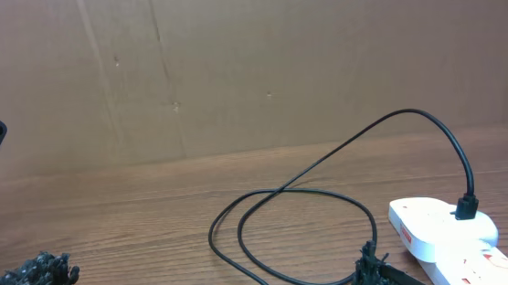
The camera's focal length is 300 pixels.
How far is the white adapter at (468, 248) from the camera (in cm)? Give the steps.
Real size: about 7.0 cm
Edge pixels: (430, 277), (495, 228)
Apparent size = sqrt((495 - 430)^2 + (277 - 228)^2) = 81 px
Distance = focal length * real size / apparent size = 300 * 7.0 / 81 = 25.9 cm
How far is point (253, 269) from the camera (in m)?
0.34
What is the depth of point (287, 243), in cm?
36.9
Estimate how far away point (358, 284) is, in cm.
9.3
